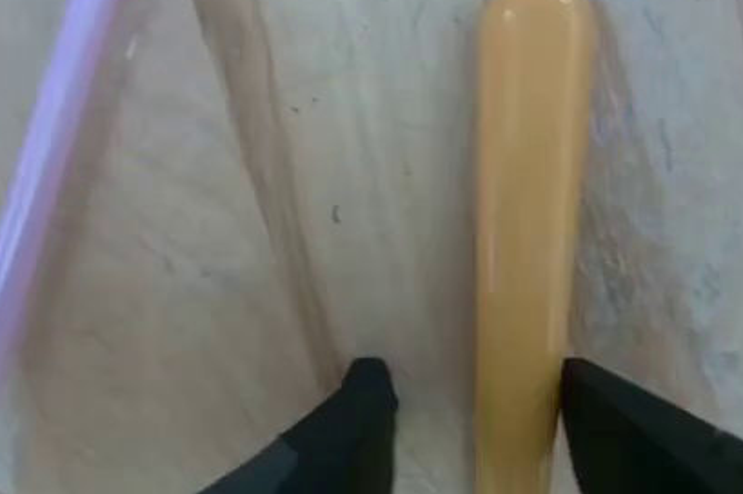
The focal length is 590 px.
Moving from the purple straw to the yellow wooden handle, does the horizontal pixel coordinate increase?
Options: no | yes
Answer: yes
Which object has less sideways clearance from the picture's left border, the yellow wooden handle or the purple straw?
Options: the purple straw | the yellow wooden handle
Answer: the purple straw
